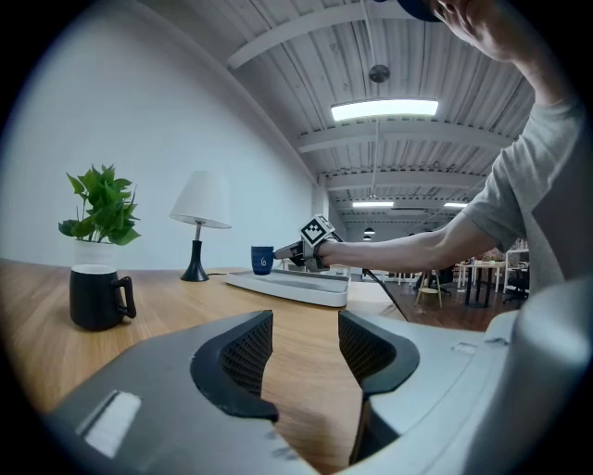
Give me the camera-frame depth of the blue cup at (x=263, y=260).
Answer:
about 0.426 meters
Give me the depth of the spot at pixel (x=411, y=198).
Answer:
about 3.658 meters
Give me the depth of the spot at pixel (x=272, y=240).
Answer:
about 1.932 meters
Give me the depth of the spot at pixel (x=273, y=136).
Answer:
about 1.807 meters
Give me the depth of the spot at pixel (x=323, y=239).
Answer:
about 0.389 meters
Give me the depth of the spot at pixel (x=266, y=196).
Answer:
about 1.770 meters
